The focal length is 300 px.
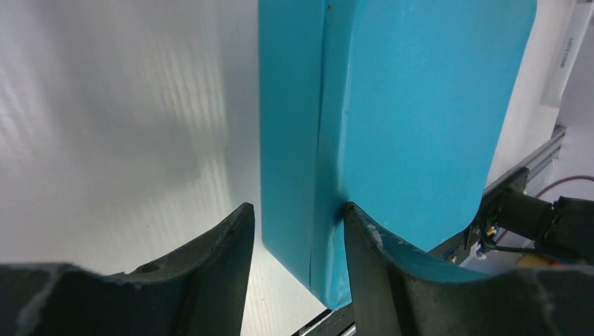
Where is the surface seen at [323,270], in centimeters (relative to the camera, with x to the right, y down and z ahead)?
(1.1, 5.2, 15.6)

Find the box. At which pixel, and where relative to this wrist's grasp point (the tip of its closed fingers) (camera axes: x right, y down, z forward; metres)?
(420,105), offset (0.064, -0.052, 0.007)

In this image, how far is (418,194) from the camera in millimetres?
185

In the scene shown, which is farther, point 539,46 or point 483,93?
point 539,46

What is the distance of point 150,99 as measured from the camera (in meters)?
0.135

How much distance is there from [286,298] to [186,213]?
0.395ft

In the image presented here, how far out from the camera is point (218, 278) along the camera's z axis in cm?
8.2

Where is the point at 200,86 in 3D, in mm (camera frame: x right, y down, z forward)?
(-49, -40, 146)

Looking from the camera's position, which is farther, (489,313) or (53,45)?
(53,45)

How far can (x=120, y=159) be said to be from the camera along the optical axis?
0.444 ft

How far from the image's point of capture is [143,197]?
14.7cm

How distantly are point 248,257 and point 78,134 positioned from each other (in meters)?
0.086

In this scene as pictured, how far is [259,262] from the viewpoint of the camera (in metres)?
0.209

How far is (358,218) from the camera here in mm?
116

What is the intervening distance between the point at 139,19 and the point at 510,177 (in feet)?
1.761

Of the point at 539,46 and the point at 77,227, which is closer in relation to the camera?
the point at 77,227

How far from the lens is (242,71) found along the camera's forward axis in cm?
15.6

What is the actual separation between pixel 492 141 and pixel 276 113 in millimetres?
173
